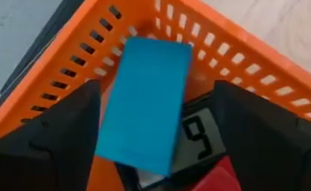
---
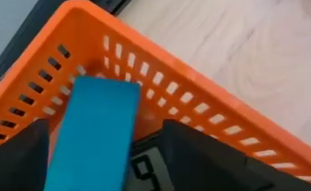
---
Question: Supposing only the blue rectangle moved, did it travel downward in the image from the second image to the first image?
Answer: no

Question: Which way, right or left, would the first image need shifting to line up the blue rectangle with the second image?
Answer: left

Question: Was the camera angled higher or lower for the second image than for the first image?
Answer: higher

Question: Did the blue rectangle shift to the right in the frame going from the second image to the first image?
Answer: yes

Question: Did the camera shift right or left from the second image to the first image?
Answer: left

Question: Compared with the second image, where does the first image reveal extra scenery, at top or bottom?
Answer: bottom

